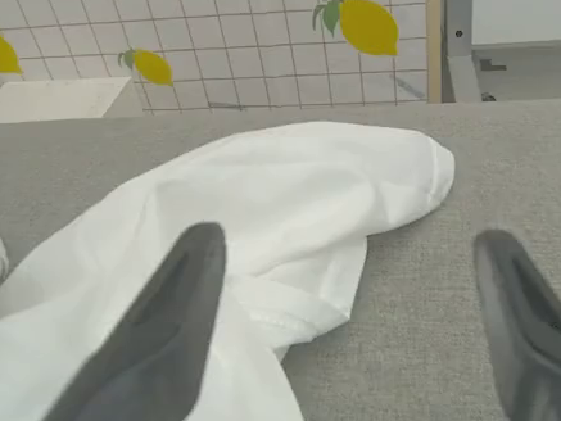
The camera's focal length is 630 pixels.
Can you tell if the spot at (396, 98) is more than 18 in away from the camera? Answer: yes
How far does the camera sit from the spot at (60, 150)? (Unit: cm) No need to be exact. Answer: about 43 cm
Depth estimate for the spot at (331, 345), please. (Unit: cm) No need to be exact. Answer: about 26 cm
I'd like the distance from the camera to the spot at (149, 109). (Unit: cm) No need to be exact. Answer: about 103 cm
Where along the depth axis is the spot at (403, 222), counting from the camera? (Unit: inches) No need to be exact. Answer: about 12 in
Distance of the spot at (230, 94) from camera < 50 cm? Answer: no
